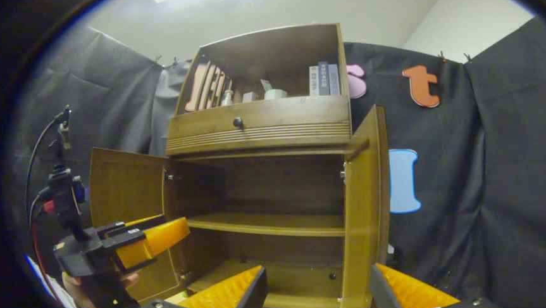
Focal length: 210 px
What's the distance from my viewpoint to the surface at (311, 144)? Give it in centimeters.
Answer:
48.6 centimeters.
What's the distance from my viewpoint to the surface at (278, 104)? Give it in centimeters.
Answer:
54.0 centimeters.
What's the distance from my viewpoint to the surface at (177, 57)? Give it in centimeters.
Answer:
124.5 centimeters.
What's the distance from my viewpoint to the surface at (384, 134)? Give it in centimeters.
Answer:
18.3 centimeters.
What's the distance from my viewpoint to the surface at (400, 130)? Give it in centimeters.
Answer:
77.2 centimeters.
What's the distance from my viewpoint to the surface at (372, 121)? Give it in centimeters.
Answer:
20.3 centimeters.
